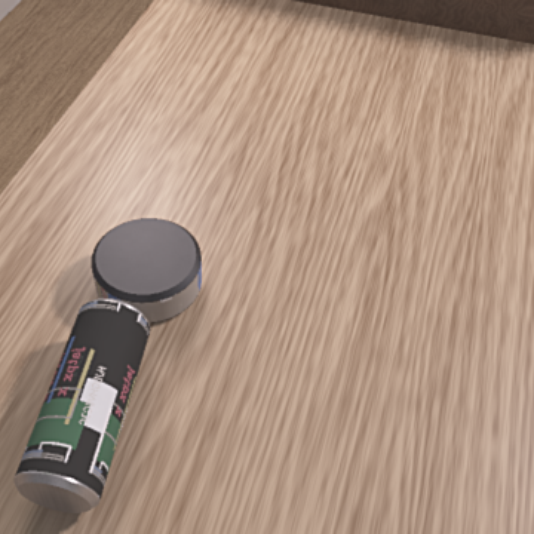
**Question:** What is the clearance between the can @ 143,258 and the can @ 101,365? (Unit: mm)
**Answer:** 13

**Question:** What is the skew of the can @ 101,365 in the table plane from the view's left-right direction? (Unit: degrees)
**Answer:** 82

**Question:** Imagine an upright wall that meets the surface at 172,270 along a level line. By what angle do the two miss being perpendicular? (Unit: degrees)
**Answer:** 0

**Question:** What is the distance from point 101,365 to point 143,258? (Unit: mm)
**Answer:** 107

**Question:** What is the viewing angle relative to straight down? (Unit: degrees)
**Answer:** 40

